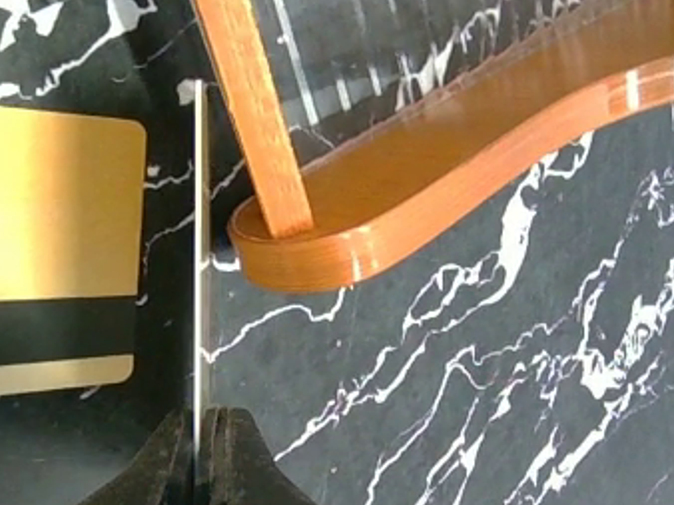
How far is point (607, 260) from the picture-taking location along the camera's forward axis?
0.287 metres

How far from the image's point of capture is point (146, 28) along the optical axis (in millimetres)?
154

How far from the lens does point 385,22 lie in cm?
19.6

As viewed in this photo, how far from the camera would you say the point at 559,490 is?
0.960 feet

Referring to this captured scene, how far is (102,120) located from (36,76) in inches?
0.59

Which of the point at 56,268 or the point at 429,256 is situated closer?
the point at 56,268

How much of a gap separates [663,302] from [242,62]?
9.37 inches

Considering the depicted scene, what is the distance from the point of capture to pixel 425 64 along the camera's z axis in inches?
8.16

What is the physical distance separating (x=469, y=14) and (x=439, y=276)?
0.069 m

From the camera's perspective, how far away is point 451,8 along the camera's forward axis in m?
0.211

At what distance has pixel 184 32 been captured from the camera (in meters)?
0.160

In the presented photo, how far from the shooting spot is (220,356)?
178 millimetres

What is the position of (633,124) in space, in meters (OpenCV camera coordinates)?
(0.099, -0.042, 0.283)

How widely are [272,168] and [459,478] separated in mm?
145

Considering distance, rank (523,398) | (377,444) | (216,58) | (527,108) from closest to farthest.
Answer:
(216,58), (527,108), (377,444), (523,398)

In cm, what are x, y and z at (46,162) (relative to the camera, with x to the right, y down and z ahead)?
(-5.4, -1.7, 14.4)

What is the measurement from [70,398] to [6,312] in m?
0.023

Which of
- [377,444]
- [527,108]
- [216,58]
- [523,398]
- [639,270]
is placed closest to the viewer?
[216,58]

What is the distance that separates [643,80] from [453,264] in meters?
0.070

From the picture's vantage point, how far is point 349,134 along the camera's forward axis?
0.634 ft

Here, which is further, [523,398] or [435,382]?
[523,398]

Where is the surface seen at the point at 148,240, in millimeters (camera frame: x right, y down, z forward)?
(-39, -2, 161)
